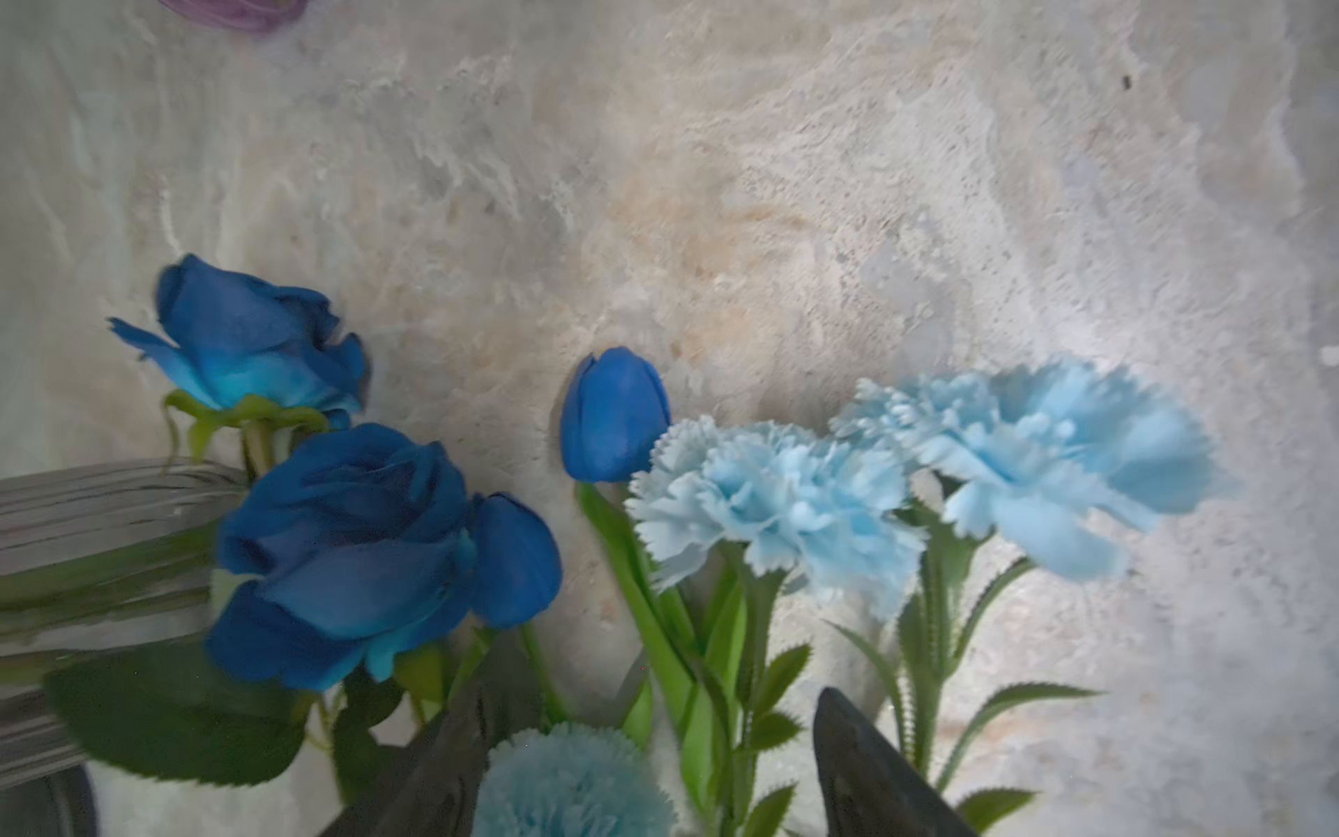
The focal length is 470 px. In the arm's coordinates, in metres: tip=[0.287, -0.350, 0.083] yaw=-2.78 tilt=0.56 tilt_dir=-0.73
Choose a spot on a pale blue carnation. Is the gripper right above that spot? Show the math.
Pale blue carnation: pixel (1062, 440)
Spot straight below the gripper: (709, 597)
Gap right in the image: about 0.077 m
Gap up in the image: about 0.048 m
Image right, in the arm's axes = (cos(yaw), sin(yaw)) = (cos(-2.78), sin(-2.78)) = (-0.935, -0.354)
Image up, in the arm's axes = (-sin(yaw), cos(yaw)) = (0.354, -0.935)
Move = gap right * image right + gap up * image up = 0.077 * (-0.935, -0.354) + 0.048 * (0.354, -0.935) = (-0.055, -0.072) m
New position = tip + move = (0.287, -0.350) + (-0.055, -0.072) = (0.232, -0.422) m
Distance to move = sqrt((-0.055)^2 + (-0.072)^2) = 0.091 m
Lined up (within 0.02 m)? 0.091 >= 0.02, so no
